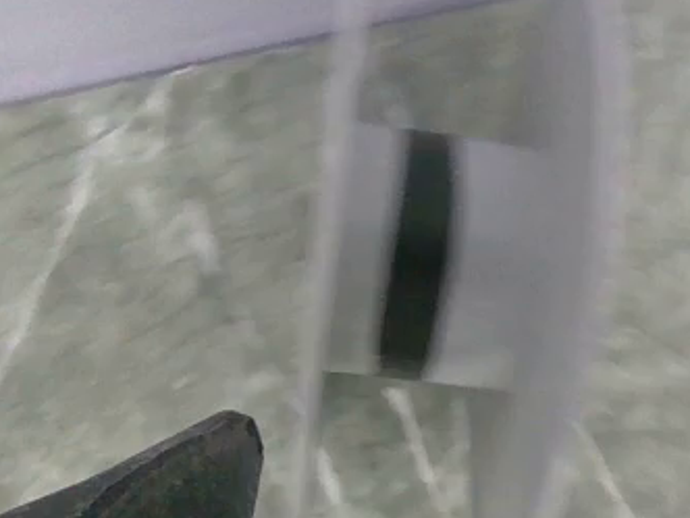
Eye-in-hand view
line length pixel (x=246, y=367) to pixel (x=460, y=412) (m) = 0.092
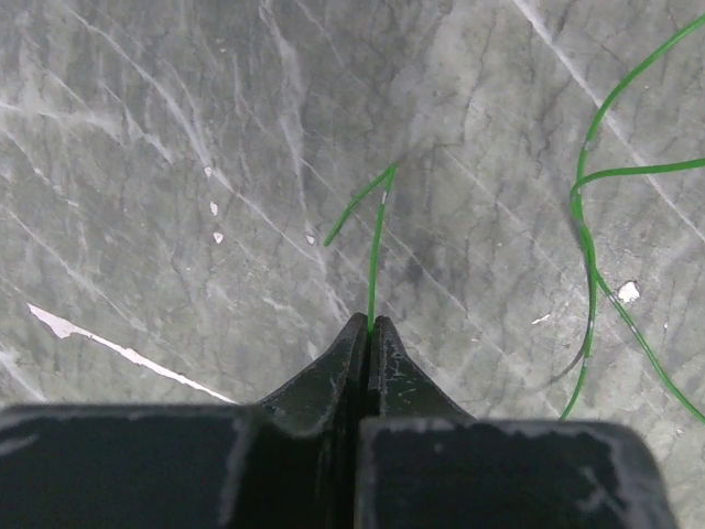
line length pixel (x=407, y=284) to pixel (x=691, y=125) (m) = 0.101
